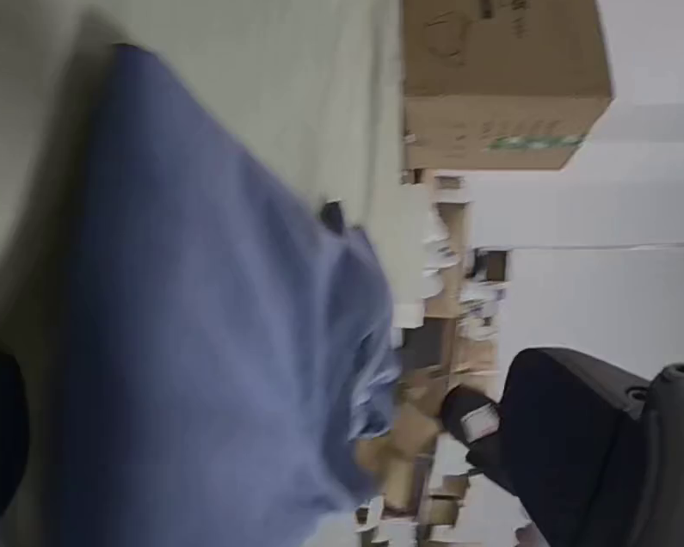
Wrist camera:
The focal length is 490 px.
[INFO] pixel (472, 267) vs pixel (468, 76) closest: pixel (468, 76)
[INFO] pixel (491, 270) camera distance: 3.21 metres
[INFO] pixel (561, 253) compared to pixel (194, 58), nearer: pixel (194, 58)
